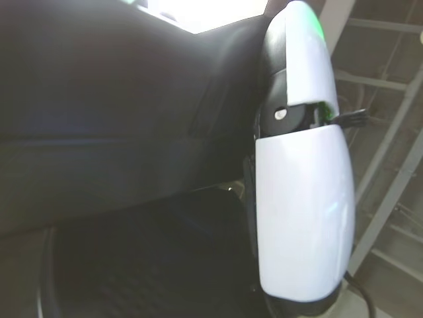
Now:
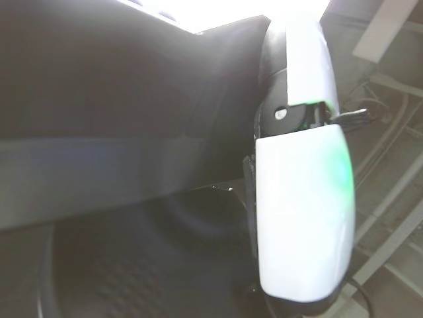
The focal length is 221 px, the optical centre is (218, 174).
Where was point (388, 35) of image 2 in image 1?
[335, 32]
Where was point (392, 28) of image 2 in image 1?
[337, 26]
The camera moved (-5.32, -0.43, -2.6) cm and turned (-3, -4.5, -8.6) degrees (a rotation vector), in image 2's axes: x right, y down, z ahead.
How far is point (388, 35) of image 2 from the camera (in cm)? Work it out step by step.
Match in image 1: (335, 32)
Lens distortion: too large to triangulate
Estimated depth ≈ 156.2 cm
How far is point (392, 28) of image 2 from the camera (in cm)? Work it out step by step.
Match in image 1: (337, 26)
Lens distortion: too large to triangulate
Estimated depth ≈ 154.4 cm
